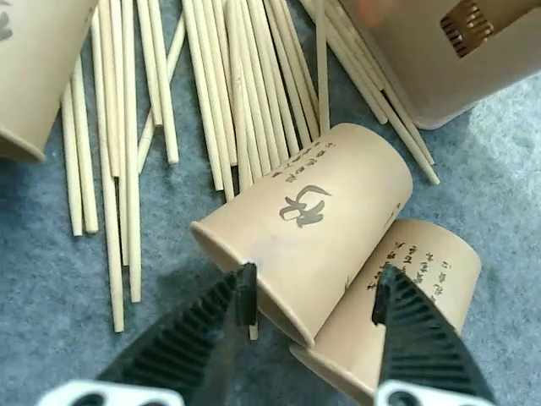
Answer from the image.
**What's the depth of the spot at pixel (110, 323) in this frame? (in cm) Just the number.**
18.9

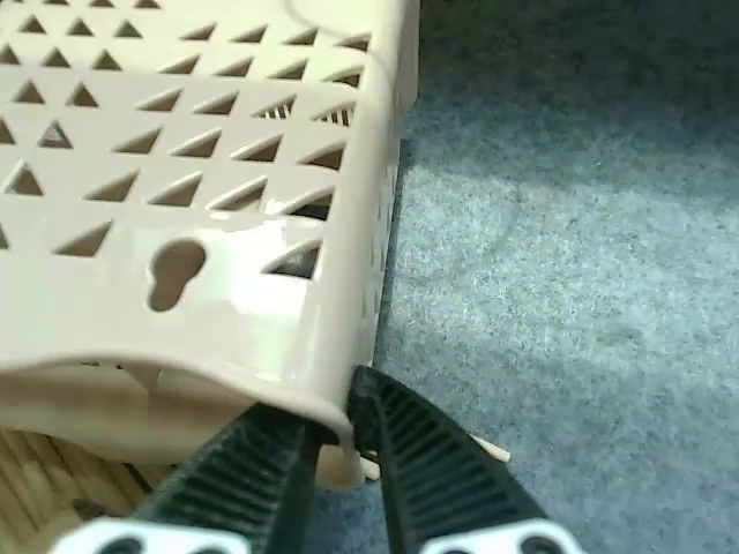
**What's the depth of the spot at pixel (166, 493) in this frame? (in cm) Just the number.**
8.3

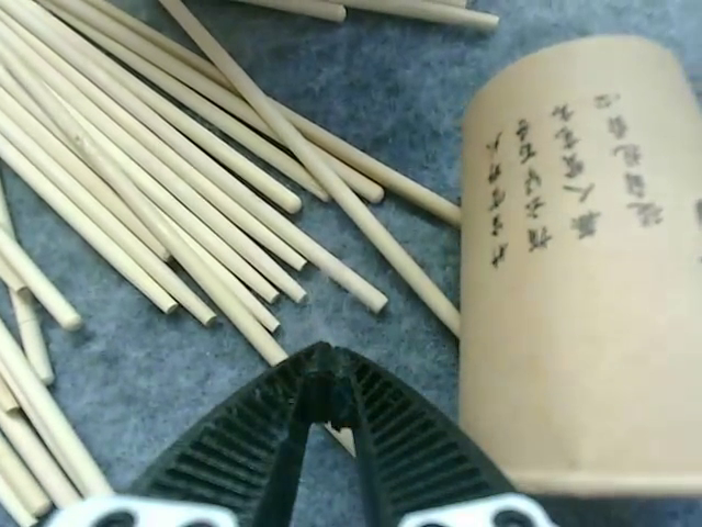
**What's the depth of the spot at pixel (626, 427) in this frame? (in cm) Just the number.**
7.5

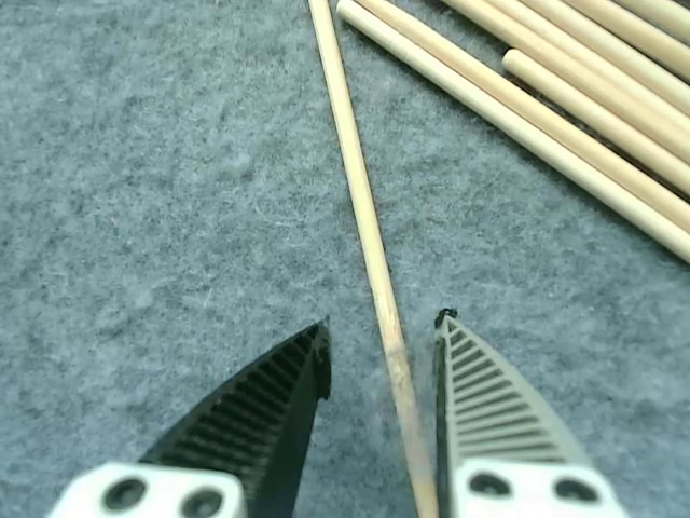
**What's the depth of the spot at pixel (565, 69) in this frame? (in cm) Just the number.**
12.9

